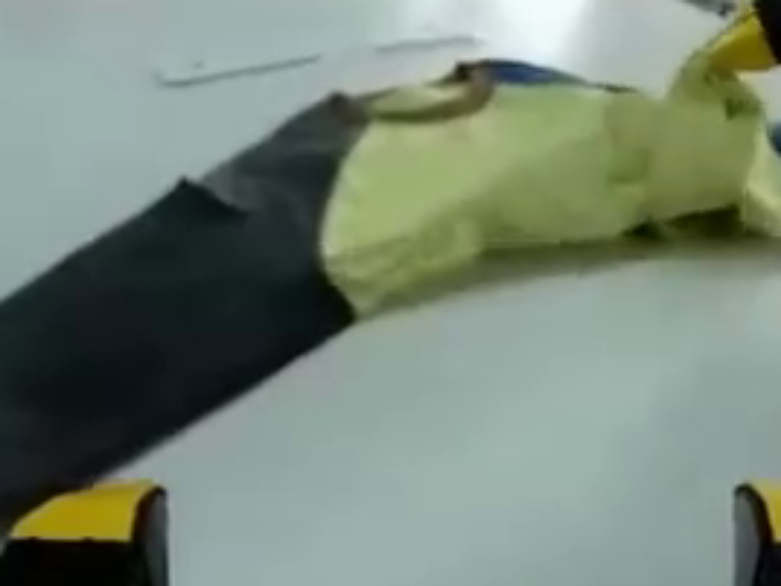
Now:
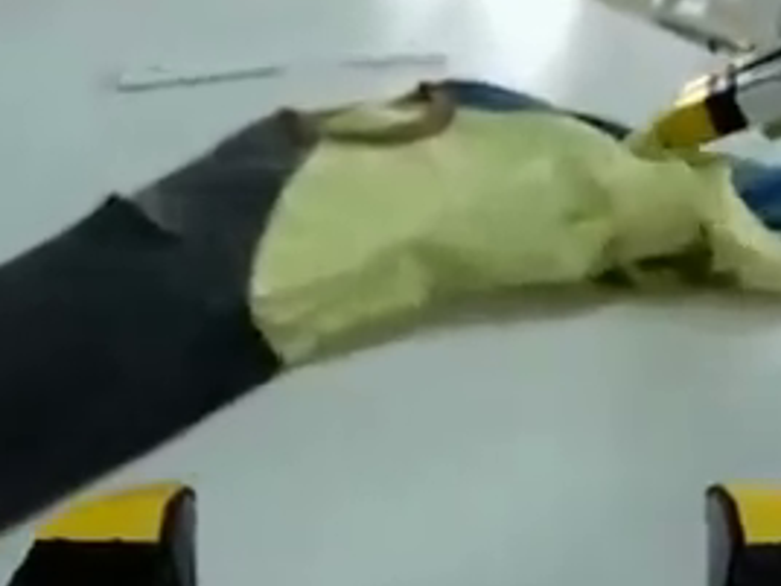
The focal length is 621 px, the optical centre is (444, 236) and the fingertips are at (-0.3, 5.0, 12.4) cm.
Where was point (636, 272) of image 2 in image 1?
[670, 228]
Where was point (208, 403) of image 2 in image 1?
[287, 354]
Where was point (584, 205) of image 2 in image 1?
[622, 167]
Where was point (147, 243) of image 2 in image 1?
[218, 219]
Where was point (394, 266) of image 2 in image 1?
[451, 228]
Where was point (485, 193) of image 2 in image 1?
[529, 160]
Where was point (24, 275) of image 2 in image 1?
[104, 255]
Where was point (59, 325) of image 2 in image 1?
[145, 296]
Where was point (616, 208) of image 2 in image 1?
[652, 170]
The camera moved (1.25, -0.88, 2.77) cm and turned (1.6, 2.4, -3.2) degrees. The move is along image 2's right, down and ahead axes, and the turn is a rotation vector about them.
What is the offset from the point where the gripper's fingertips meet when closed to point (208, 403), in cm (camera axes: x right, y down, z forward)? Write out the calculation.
In image 1: (287, 354)
Lens distortion: too large to triangulate
Depth by eye: about 20.3 cm
Right of the camera: about -8.4 cm
Down from the camera: about 5.9 cm
From the fingertips = (right, down, depth) - fingertips = (-8.4, 5.9, 20.3) - (-0.3, 5.0, 12.4) = (-8.1, 0.9, 7.9) cm
Between the fingers? no
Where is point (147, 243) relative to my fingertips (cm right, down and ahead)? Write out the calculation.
In image 1: (218, 219)
Lens distortion: too large to triangulate
Depth by eye: about 26.7 cm
Right of the camera: about -13.9 cm
Down from the camera: about 0.3 cm
From the fingertips = (right, down, depth) - fingertips = (-13.9, 0.3, 26.7) - (-0.3, 5.0, 12.4) = (-13.6, -4.7, 14.3) cm
Between the fingers? no
